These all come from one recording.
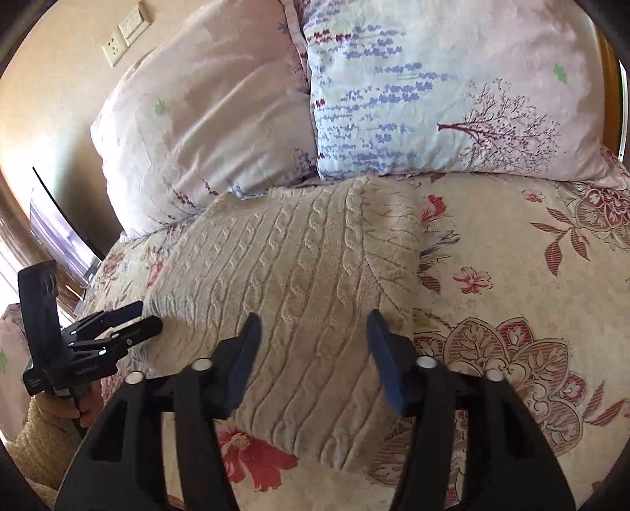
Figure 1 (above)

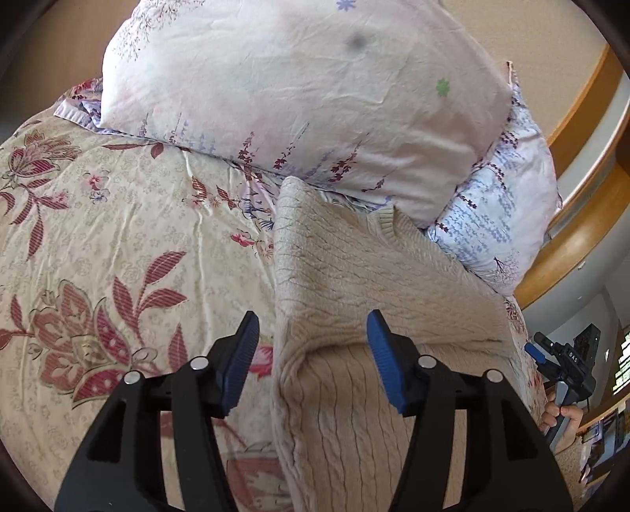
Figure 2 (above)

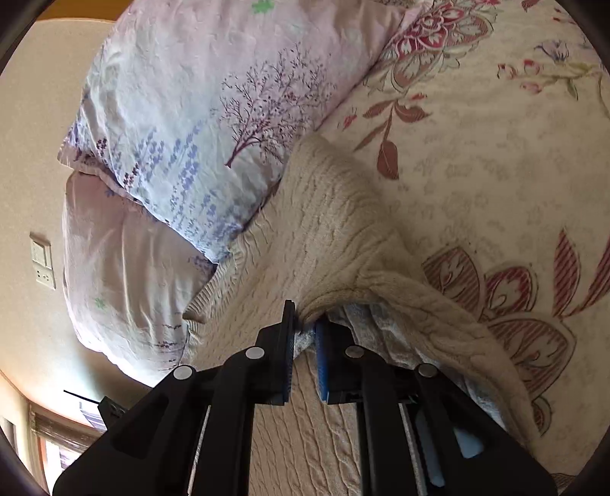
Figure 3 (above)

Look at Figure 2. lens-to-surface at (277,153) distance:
22 cm.
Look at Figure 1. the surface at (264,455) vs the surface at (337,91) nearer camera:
The surface at (264,455).
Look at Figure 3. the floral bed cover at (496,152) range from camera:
8 cm.
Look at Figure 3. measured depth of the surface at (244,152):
21 cm.
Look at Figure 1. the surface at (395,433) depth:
10 cm.
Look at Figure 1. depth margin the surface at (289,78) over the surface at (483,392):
19 cm.
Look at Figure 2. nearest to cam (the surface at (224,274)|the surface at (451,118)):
The surface at (224,274).
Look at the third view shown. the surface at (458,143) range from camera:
10 cm.
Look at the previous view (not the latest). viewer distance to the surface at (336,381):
14 cm.
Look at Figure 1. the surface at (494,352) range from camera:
11 cm.
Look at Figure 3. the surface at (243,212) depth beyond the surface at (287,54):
11 cm.
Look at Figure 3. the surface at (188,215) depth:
26 cm.
